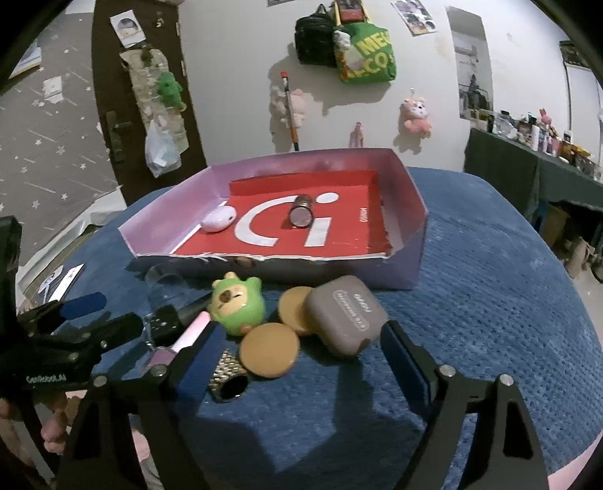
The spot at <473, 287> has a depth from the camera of 6.3 in.
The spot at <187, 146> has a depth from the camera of 47.6 in.
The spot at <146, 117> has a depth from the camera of 31.6 in.
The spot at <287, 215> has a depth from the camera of 12.3 in.
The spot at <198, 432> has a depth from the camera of 4.1 in.
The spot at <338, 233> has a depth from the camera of 9.8 in.
